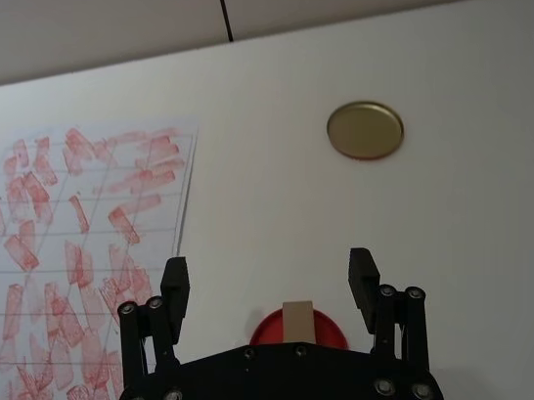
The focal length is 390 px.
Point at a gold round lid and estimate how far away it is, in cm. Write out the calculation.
Pixel: (367, 131)
Edges: (328, 130), (403, 130)
Apparent size = 403 - 328 = 75 px
Physical size ≈ 6.4 cm
Distance from the camera = focal length * physical size / apparent size = 390 * 6.4 / 75 = 33.3 cm
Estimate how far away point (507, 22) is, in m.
0.40
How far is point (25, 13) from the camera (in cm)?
41.0
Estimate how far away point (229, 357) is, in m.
0.12
